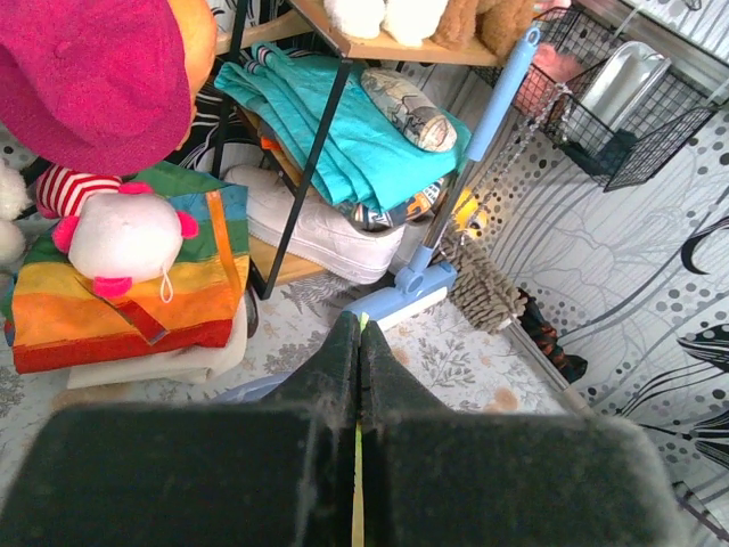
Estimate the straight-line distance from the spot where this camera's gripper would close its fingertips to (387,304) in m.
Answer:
0.487

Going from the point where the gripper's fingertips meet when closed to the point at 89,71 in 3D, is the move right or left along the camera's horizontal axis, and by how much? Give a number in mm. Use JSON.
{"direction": "left", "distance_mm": 222}

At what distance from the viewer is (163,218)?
1.711 ft

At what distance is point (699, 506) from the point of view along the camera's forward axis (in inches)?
26.73

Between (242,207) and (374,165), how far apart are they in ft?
0.786

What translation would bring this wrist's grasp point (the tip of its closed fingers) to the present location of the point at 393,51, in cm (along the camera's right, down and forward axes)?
(2.9, -22.9, 26.1)

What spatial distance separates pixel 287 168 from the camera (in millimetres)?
504

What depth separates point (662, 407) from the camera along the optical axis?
70.0 centimetres

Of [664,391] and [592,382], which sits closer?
[664,391]

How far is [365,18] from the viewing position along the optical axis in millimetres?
381

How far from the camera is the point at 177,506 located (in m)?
0.030

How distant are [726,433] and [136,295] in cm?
82.9

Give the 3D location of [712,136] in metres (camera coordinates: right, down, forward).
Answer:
(0.462, -0.191, 0.579)

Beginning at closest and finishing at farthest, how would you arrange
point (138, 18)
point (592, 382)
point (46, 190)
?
point (138, 18) → point (46, 190) → point (592, 382)

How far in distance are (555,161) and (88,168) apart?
0.700 metres

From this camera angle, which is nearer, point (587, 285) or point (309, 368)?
point (309, 368)

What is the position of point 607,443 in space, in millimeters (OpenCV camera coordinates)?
(18, 12, 33)

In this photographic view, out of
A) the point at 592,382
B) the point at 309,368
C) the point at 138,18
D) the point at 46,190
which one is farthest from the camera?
the point at 592,382

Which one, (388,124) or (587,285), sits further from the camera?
(587,285)

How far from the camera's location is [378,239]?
0.618 metres

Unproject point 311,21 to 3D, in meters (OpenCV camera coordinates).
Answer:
(-0.049, -0.238, 0.404)

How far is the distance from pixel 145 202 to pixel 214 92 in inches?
7.24

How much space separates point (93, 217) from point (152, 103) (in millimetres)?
170

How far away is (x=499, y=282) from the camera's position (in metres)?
0.752

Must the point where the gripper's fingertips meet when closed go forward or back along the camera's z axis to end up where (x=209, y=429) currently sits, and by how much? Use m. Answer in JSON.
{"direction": "back", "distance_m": 0.117}

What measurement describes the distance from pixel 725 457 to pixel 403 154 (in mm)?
649

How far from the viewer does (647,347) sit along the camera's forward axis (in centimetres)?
70.1
